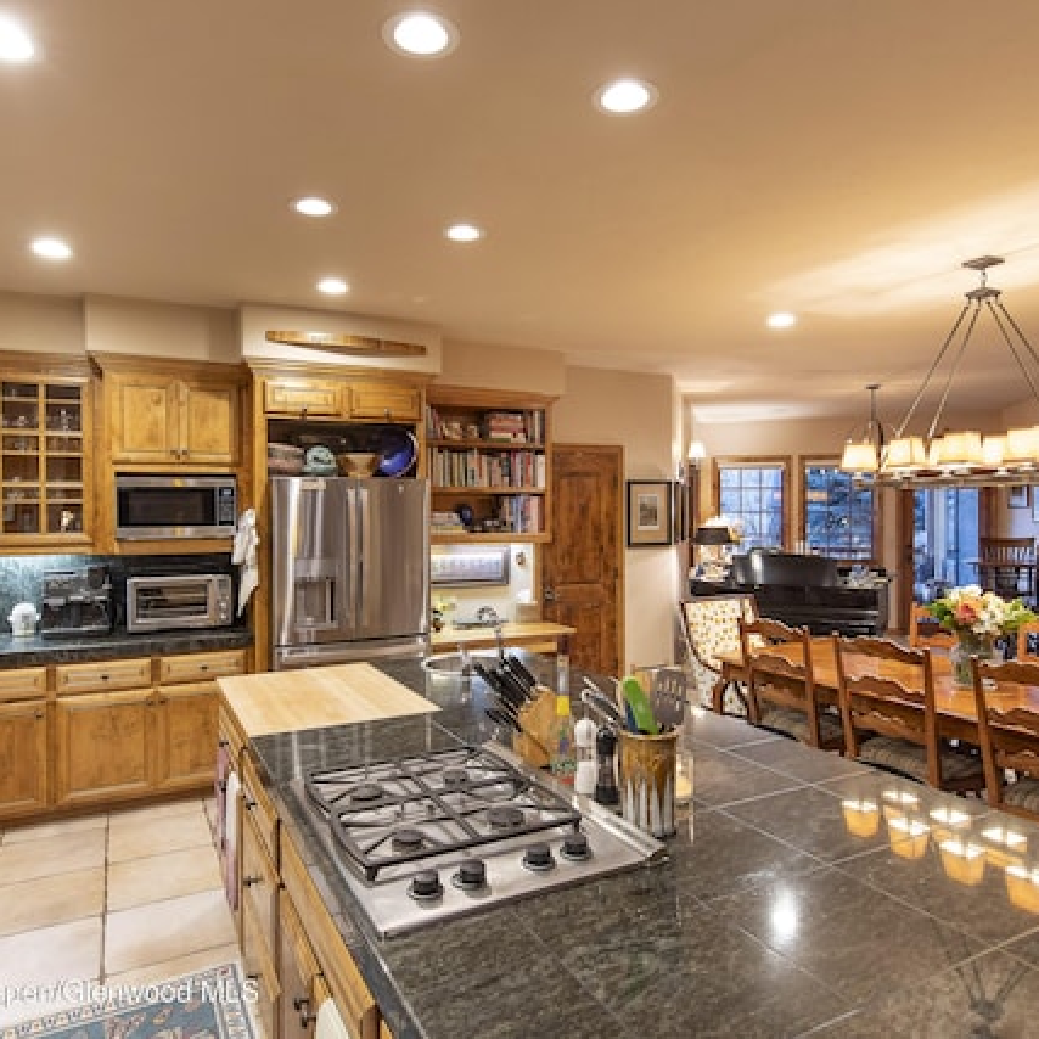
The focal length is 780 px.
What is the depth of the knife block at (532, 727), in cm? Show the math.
Endpoints: (540, 686), (537, 768)
True size ≈ 19.5 cm
Size in the image = √((540 - 537)² + (768 - 686)²) = 82 px
Depth = focal length × true size / size in the image = 780 × 19.5 / 82 = 185.5 cm
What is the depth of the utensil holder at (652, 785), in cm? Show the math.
Endpoints: (665, 732), (662, 840)
True size ≈ 20.7 cm
Size in the image = √((665 - 662)² + (840 - 732)²) = 108 px
Depth = focal length × true size / size in the image = 780 × 20.7 / 108 = 149.5 cm
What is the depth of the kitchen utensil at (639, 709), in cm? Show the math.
Endpoints: (626, 675), (649, 735)
True size ≈ 12.3 cm
Size in the image = √((649 - 626)² + (735 - 675)²) = 64 px
Depth = focal length × true size / size in the image = 780 × 12.3 / 64 = 149.9 cm
